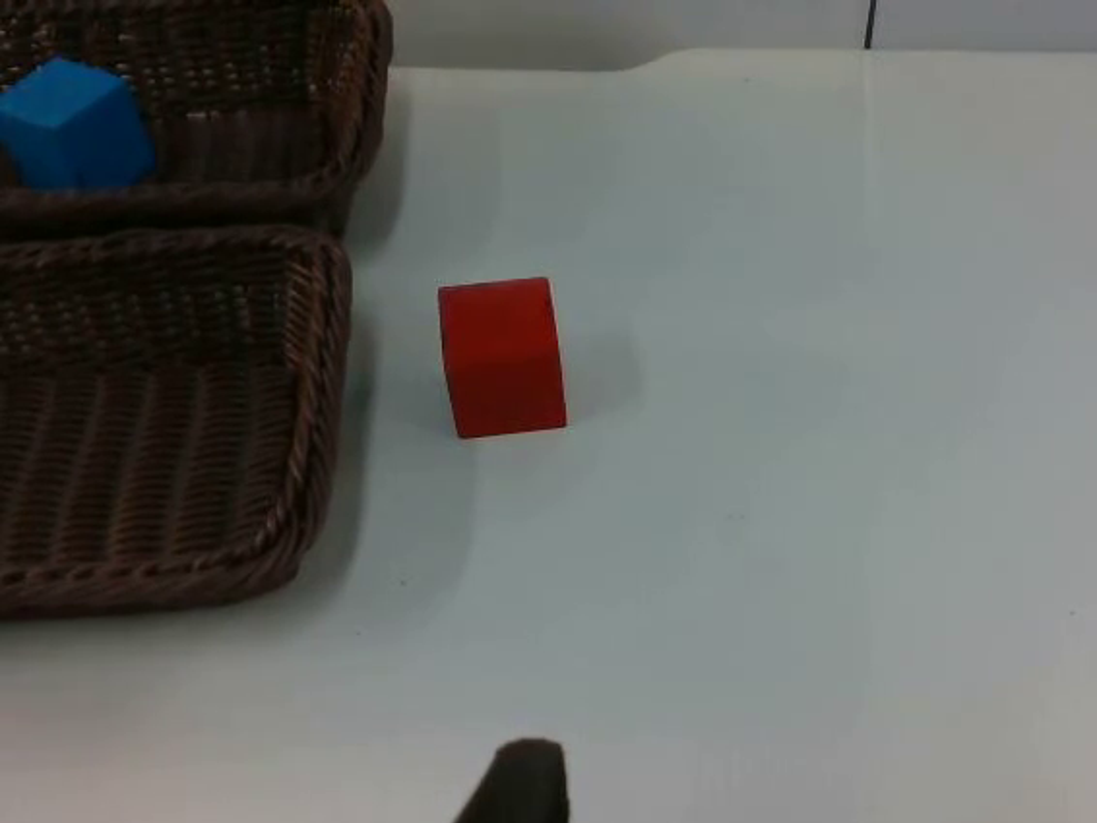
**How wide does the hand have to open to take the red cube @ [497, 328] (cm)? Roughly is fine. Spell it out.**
Five centimetres

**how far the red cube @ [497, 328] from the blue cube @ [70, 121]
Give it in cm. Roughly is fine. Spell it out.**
Twenty-five centimetres

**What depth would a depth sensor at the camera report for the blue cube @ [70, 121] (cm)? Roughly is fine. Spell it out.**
Fifty-eight centimetres

